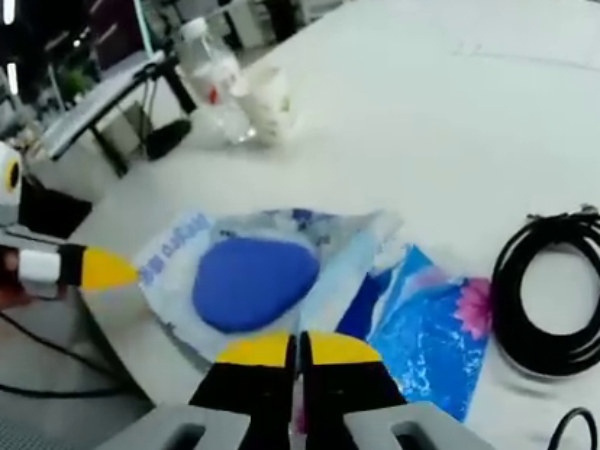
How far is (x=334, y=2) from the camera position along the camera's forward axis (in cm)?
227.7

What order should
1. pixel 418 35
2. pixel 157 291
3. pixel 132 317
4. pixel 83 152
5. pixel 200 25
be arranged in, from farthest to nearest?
pixel 83 152
pixel 418 35
pixel 200 25
pixel 132 317
pixel 157 291

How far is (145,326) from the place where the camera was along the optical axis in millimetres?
245

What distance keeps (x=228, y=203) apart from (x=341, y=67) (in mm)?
320

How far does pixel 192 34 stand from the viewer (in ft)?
0.987

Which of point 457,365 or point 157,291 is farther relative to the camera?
point 157,291

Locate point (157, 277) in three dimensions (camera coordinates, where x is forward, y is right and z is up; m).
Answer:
(0.242, -0.121, -0.047)

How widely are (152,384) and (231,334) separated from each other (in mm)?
97

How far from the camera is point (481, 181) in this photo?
221mm

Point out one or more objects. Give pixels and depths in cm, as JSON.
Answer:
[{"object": "blue packet", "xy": [431, 326], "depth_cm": 16.6}]

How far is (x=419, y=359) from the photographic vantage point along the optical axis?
157mm

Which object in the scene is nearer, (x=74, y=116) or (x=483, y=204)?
(x=483, y=204)

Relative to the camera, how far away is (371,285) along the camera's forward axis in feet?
0.616

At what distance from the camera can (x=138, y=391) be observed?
0.208 metres

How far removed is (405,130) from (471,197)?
0.377 feet

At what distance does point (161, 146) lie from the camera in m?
0.469

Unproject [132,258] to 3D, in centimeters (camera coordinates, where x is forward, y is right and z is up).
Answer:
(31.8, -19.2, -4.2)

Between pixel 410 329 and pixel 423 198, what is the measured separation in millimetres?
111
